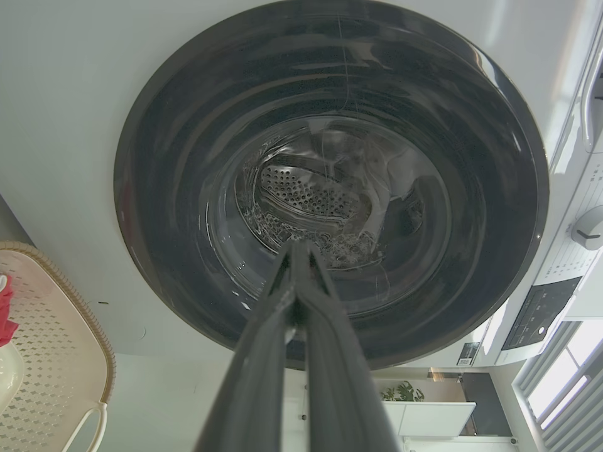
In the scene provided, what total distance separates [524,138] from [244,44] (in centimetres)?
25.0

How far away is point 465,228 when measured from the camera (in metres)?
0.338

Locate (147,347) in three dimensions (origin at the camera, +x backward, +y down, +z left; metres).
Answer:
(-0.560, 0.232, 0.293)

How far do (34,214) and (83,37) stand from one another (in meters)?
0.259

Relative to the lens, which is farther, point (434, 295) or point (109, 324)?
point (109, 324)

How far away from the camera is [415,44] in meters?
0.247

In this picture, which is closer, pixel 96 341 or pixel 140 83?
pixel 140 83

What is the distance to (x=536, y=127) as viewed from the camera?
0.846ft

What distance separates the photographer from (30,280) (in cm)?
35.4

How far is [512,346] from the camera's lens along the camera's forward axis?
20.07 inches

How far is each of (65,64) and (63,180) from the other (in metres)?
0.141

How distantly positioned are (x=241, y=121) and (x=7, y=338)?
15.76 inches

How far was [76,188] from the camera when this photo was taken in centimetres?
36.9

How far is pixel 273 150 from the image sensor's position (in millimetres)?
360

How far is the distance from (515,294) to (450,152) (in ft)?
0.873

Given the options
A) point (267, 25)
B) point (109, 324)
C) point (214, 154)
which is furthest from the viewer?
point (109, 324)

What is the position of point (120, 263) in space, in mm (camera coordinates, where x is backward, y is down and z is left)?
(-436, 56, 265)

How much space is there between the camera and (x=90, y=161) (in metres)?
0.345

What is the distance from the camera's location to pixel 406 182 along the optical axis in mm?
352

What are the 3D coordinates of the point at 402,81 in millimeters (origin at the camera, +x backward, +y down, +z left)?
(-267, -124, -86)

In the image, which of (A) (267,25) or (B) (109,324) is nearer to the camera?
(A) (267,25)

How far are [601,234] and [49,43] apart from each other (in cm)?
64.3

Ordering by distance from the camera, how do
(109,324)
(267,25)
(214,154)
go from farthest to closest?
(109,324)
(214,154)
(267,25)
